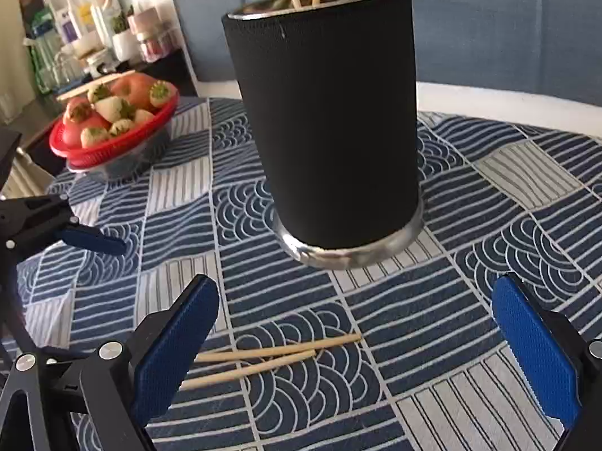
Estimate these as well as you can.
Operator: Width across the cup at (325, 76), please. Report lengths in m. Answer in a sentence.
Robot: To fit around the cup at (325, 76), the fingers should spread 0.094m.
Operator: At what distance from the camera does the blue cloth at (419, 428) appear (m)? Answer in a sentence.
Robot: The blue cloth at (419, 428) is at a depth of 0.136m.
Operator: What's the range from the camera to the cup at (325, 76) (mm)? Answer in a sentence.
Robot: The cup at (325, 76) is at a depth of 154mm.
